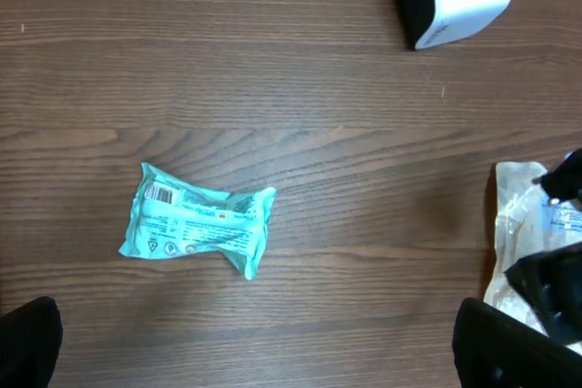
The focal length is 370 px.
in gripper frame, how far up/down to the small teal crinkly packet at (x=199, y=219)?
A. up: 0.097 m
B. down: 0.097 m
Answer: B
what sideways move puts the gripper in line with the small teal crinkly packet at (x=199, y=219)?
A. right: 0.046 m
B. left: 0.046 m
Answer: B
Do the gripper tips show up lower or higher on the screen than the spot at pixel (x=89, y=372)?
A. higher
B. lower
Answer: A
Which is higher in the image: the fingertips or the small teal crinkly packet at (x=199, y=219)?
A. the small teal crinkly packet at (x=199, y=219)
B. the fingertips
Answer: A
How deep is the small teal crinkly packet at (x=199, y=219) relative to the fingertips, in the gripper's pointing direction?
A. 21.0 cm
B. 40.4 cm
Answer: A
